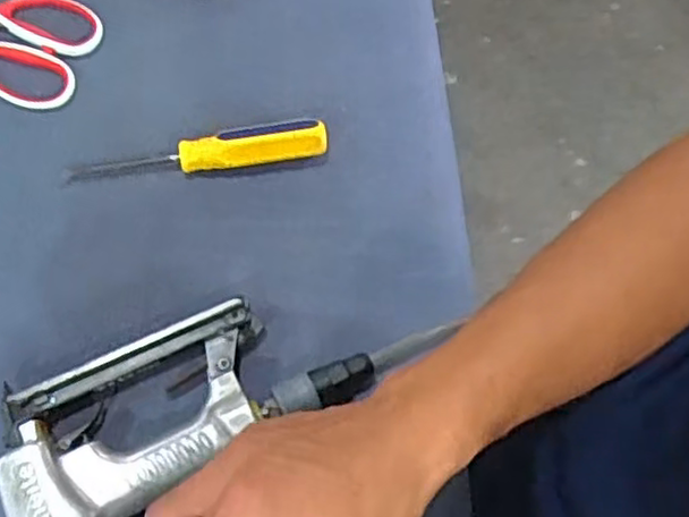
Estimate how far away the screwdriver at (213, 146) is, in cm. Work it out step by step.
Edge pixels: (68, 174), (328, 136)
Real size parallel to the image plane ≈ 20.1 cm
Apparent size = √((328 − 68)² + (174 − 136)²) = 263 px
Focal length ≈ 750 px
Depth = focal length × real size ÷ apparent size = 750 × 20.1 ÷ 263 = 57.3 cm
